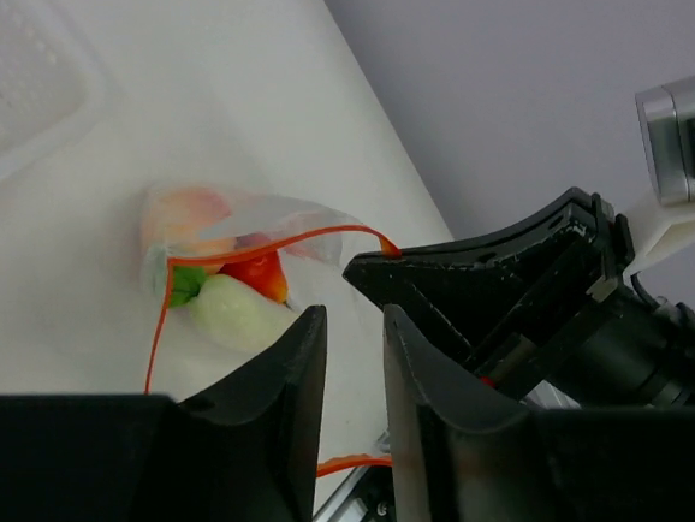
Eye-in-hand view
Camera-wise, the white vegetable at (238, 316) or the surface at (143, 79), which is closer? Return JSON. Answer: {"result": "white vegetable at (238, 316)"}
Determine whether the surface at (332, 416) is located at a distance greater than 44 inches from the camera. Return JSON. Answer: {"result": false}
Tell me how far into the scene the surface at (309, 72) sits, measured from the camera. In inches, please. Return JSON. Answer: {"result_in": 23.9}
From this vantage point, how far off is the surface at (30, 211)? In inches, please. Return JSON. Answer: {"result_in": 14.6}
Report the depth value at the surface at (9, 363). In inches, please. Return JSON. Answer: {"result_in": 13.3}
Please compute the straight-line distance between the white vegetable at (238, 316) and the surface at (30, 211). In inches, please. Return JSON. Answer: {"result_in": 7.4}
Please report the distance between the lens and the surface at (5, 57). In inches, please. Return JSON. Answer: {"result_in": 13.8}
